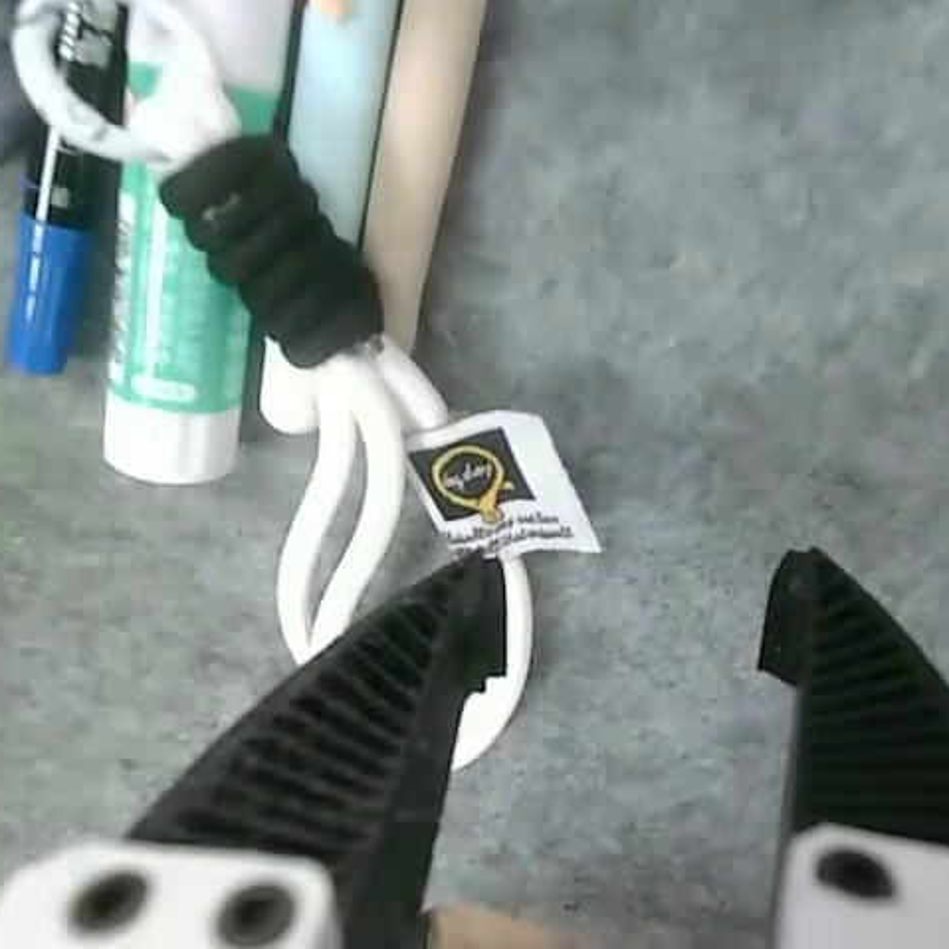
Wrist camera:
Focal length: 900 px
In reality, the black wrap at pixel (274, 244) is 15 mm wide.
The estimated depth of the tube at pixel (181, 335) from the camera is 133 mm.
